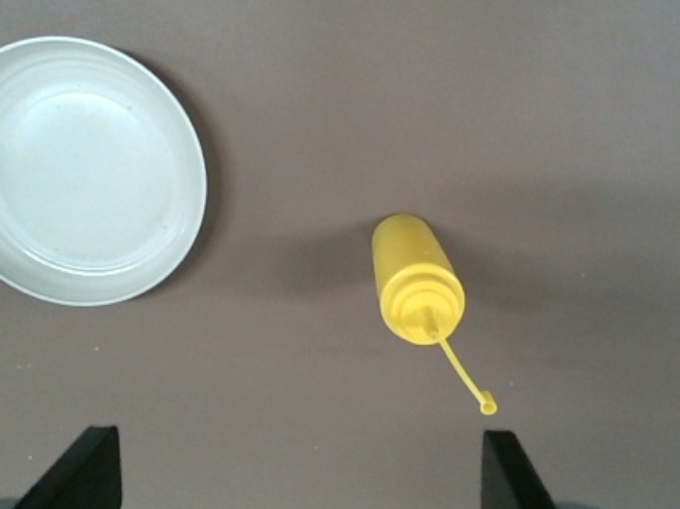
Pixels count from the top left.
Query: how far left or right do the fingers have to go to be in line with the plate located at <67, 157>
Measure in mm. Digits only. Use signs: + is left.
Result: 196
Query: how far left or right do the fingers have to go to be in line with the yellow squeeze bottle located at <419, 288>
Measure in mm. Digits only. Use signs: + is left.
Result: -51
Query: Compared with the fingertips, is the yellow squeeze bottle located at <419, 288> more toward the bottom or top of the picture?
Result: top
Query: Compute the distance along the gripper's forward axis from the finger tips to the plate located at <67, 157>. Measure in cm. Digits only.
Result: 30.9
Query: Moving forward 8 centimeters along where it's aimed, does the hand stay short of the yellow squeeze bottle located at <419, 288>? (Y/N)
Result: Y
